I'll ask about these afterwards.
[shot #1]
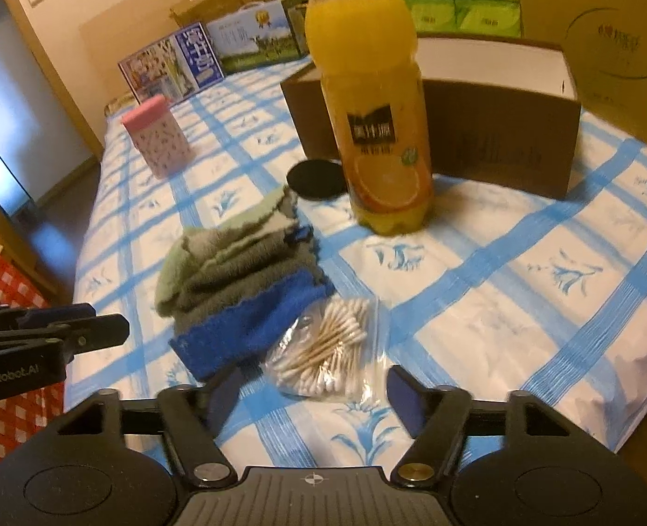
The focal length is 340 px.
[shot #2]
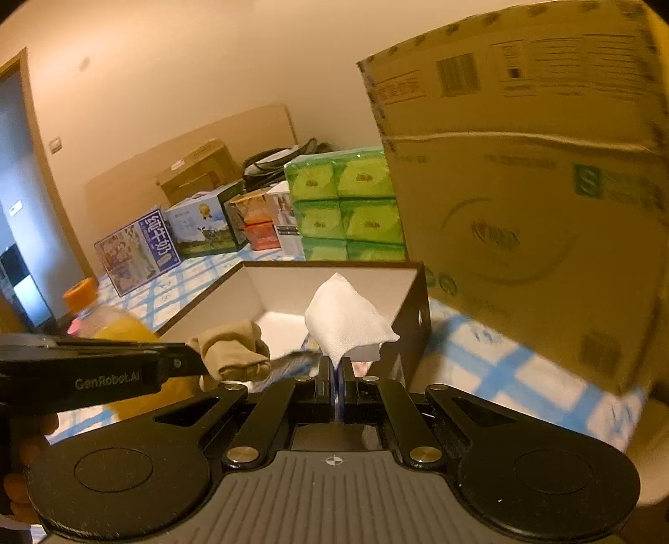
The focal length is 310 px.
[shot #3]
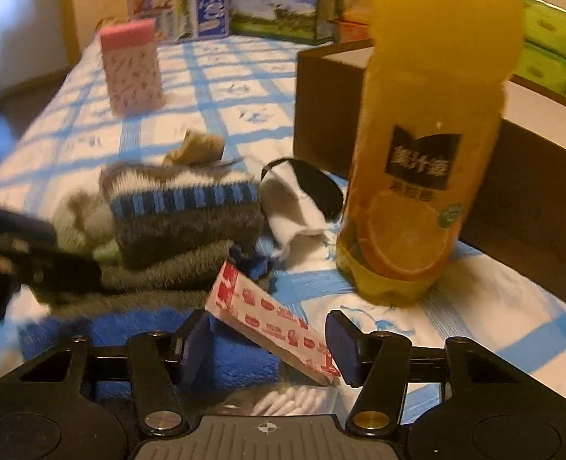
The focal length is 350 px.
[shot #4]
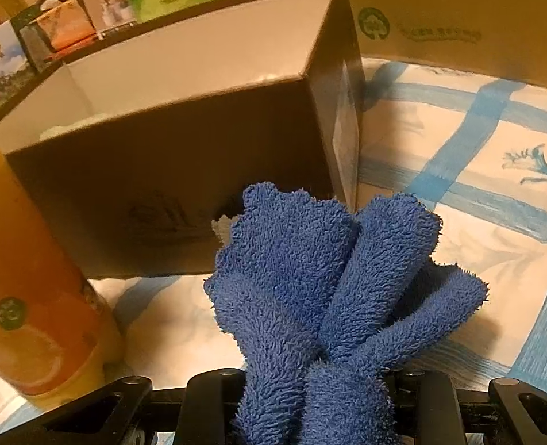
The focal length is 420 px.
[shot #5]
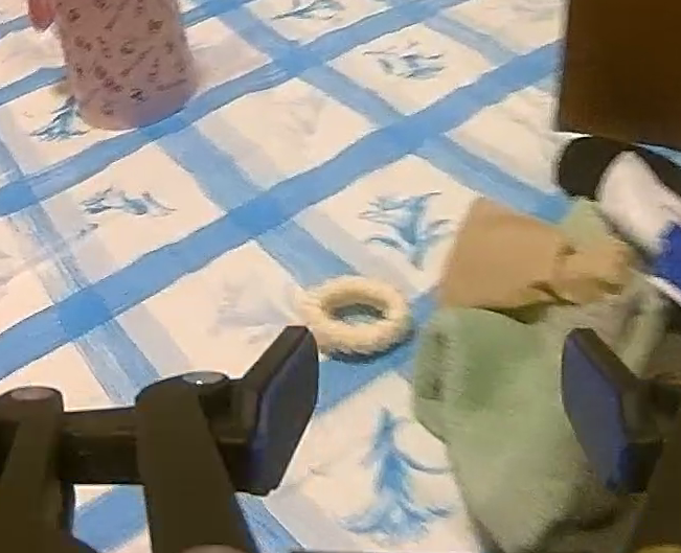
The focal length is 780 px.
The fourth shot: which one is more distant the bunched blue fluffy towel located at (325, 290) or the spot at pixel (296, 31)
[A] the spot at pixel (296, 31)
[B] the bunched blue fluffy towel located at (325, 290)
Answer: A
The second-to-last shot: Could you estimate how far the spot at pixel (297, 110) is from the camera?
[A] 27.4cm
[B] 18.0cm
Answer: B
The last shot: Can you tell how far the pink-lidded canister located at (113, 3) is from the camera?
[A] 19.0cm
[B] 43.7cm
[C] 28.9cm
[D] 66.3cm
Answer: B
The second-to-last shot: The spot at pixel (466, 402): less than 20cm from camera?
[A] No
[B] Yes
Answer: B
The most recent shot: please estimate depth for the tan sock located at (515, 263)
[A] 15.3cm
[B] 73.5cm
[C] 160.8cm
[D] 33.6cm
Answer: D
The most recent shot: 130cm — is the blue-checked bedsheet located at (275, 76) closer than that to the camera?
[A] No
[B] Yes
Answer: B
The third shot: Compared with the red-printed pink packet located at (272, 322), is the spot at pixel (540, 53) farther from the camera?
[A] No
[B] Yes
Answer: B
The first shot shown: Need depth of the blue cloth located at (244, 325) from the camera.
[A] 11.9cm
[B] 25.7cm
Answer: B
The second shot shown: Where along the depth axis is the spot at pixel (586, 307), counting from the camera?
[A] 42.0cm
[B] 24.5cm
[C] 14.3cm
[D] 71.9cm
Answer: B
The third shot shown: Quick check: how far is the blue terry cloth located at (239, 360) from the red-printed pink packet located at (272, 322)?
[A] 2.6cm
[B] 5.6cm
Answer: A
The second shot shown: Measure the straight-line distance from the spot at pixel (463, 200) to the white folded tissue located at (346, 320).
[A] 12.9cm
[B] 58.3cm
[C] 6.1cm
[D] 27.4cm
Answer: D
